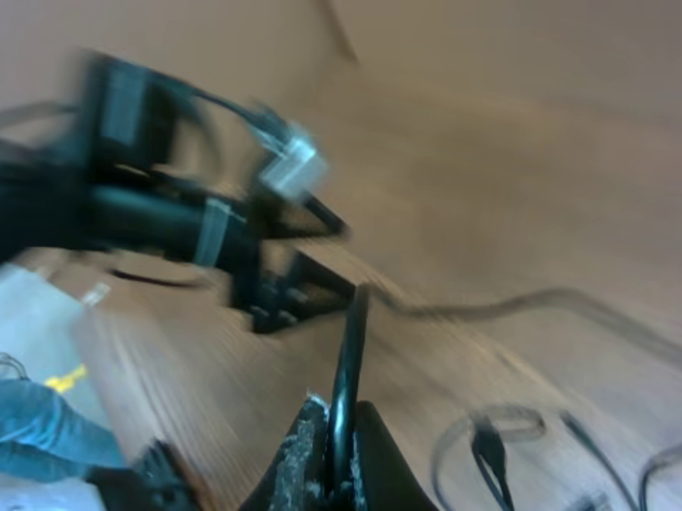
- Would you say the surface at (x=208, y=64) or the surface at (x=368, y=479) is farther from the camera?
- The surface at (x=208, y=64)
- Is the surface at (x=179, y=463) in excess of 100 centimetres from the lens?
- No
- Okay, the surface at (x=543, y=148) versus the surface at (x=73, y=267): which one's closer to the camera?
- The surface at (x=543, y=148)
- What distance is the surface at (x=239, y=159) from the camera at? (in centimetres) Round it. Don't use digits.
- One hundred centimetres
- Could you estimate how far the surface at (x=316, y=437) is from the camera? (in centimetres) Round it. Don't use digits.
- Seven centimetres
